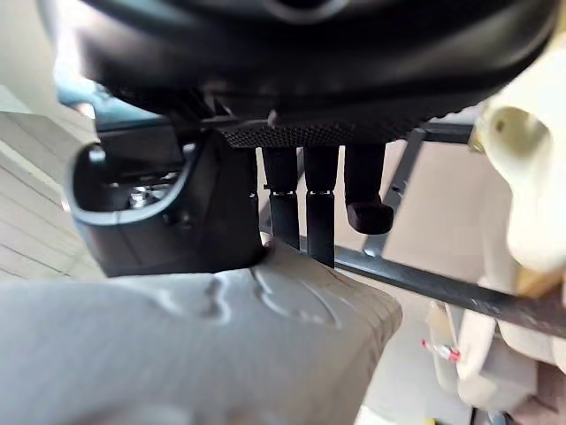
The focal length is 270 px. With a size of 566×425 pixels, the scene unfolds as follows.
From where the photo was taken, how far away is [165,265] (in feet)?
0.217

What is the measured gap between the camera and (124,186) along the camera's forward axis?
6.3 centimetres

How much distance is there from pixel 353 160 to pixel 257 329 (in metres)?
0.080

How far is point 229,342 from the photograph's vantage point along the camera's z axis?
0.056 metres

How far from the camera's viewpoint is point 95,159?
2.43 inches

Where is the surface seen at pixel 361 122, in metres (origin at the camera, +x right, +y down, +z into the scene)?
(0.018, -0.023, 0.065)

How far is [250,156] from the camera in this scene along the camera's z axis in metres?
0.088

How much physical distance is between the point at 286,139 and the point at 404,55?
39 mm

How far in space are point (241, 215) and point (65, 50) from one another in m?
0.049

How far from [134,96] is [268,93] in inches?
1.02

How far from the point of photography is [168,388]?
4.6cm

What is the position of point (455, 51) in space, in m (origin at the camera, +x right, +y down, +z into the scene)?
(0.029, -0.029, 0.045)

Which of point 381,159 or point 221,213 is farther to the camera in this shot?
point 381,159

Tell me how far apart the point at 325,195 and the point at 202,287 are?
93 millimetres

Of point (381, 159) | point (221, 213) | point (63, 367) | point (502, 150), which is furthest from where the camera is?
point (502, 150)

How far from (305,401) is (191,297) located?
0.034 metres

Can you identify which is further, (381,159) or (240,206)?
(381,159)

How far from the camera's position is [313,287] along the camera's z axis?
0.088m

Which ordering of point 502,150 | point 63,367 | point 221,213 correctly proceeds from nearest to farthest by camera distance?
point 63,367
point 221,213
point 502,150

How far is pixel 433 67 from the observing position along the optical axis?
0.048 meters

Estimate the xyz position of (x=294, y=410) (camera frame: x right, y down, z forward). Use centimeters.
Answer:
(0.1, 3.9, 5.4)

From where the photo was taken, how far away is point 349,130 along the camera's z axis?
2.89 inches
